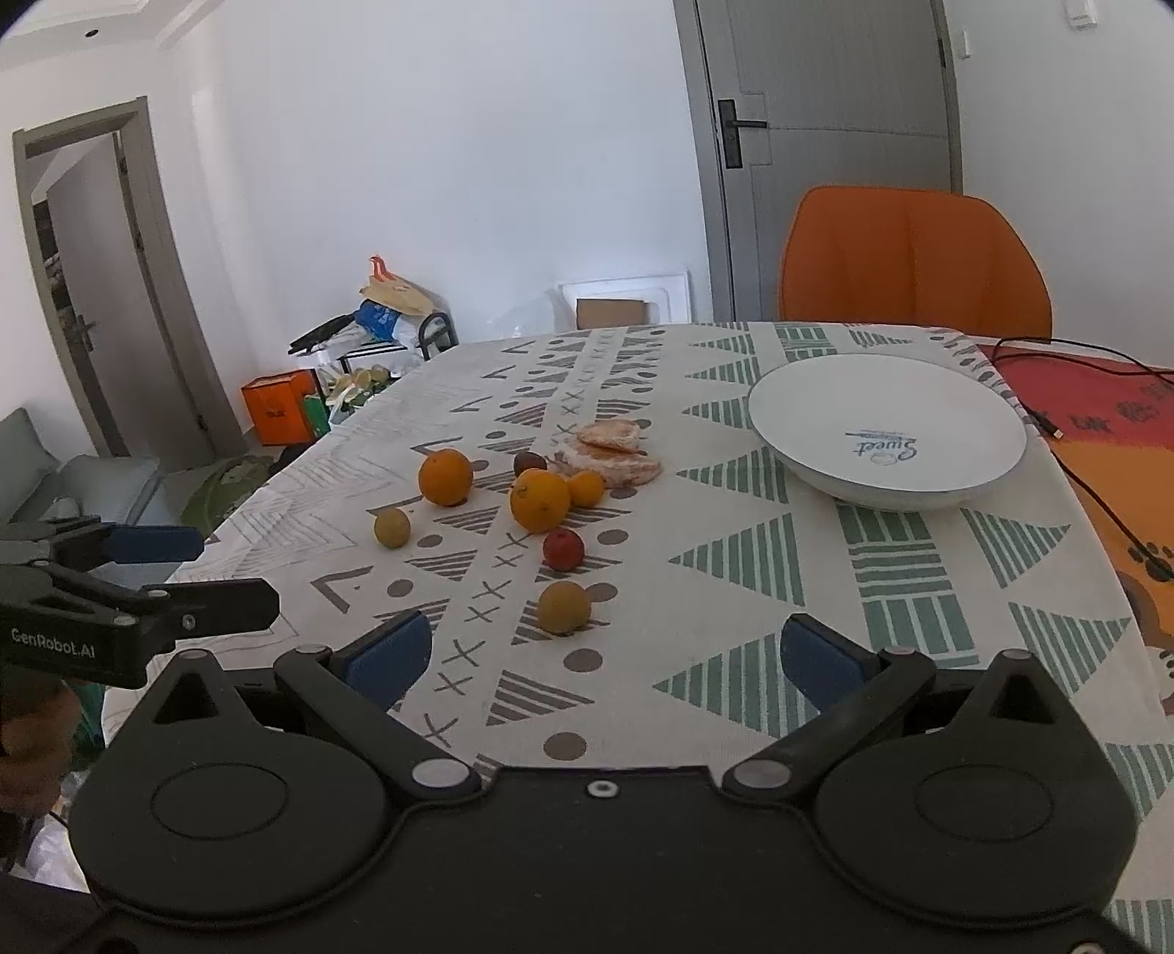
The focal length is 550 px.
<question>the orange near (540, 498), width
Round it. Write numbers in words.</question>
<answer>Four centimetres.</answer>
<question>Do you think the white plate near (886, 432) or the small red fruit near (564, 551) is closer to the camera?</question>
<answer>The small red fruit.</answer>
